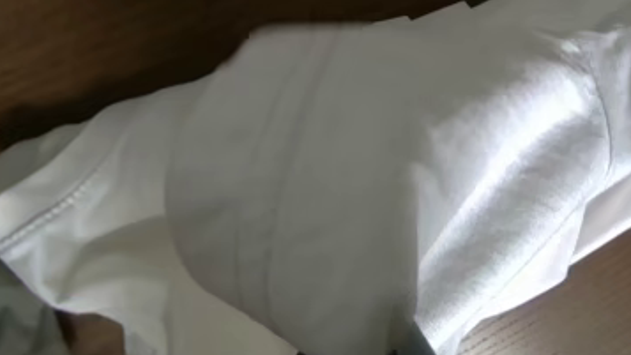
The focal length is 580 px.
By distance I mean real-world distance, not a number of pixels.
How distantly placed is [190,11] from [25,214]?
0.101 metres

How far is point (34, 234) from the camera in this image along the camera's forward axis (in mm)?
223

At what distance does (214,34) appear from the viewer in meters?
0.246

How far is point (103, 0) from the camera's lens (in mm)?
239

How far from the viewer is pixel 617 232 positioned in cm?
26.8

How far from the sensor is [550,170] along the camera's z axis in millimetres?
229

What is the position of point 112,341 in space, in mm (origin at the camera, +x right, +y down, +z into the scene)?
(-89, 72, 268)

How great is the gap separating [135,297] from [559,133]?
181mm

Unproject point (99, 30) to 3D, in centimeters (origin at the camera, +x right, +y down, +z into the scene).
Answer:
(-8.8, -6.1, 24.1)

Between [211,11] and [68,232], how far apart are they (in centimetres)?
10.4

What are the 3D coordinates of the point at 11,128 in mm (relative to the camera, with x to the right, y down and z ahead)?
(-123, -21, 245)

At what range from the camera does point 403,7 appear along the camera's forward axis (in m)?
0.253

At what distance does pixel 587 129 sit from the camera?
0.231m

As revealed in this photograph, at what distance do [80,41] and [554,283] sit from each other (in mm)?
236

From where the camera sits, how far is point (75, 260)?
0.753 ft

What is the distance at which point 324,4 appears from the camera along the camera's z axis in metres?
0.249

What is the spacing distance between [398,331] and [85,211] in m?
0.173

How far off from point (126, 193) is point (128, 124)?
0.085 ft
